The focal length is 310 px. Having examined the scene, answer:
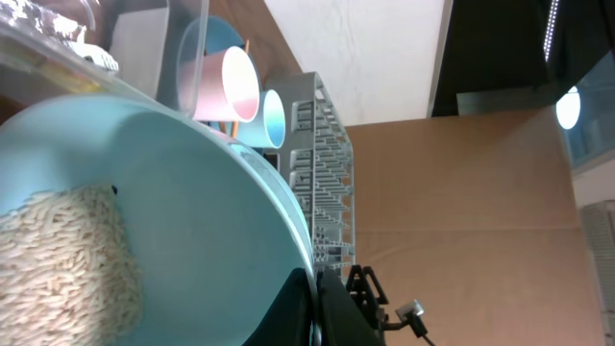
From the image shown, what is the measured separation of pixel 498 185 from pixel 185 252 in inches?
45.90

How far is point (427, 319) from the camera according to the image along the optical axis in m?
1.029

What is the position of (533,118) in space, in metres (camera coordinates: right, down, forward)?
(0.781, -0.192, 1.078)

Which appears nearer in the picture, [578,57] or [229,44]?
[229,44]

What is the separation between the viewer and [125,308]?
0.131 meters

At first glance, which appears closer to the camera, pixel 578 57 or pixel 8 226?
pixel 8 226

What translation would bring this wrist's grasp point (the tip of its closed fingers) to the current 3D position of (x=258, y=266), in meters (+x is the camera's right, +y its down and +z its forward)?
(-0.019, 0.003, 0.028)

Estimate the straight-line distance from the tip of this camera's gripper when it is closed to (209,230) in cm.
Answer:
5.2

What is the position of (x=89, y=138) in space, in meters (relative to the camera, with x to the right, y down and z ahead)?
(-0.078, -0.012, 0.109)

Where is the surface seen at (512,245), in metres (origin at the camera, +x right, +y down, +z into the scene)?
(0.669, 0.237, 1.021)

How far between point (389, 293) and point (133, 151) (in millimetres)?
1092

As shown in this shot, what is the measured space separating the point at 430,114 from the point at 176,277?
45.87 inches

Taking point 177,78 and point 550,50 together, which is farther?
point 550,50

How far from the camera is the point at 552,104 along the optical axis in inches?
42.42

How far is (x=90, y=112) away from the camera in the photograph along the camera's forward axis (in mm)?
95

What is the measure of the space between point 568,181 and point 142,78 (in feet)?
4.130

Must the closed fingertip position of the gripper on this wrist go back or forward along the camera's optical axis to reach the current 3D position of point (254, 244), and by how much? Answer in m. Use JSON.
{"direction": "forward", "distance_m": 0.026}

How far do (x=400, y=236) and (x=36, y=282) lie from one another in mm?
1090

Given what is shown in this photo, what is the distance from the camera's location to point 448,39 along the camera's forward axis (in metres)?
0.780

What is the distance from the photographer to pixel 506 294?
99.6 cm

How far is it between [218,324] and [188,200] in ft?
0.179

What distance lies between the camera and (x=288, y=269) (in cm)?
11.8

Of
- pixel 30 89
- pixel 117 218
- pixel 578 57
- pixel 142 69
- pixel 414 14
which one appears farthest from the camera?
pixel 578 57

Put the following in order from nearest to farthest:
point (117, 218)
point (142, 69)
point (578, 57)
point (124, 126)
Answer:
point (124, 126) → point (117, 218) → point (142, 69) → point (578, 57)

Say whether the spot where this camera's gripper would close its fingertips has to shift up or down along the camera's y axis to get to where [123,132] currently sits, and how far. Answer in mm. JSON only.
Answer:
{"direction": "up", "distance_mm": 48}

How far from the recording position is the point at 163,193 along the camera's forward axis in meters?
0.127

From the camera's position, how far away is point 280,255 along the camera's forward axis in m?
0.118
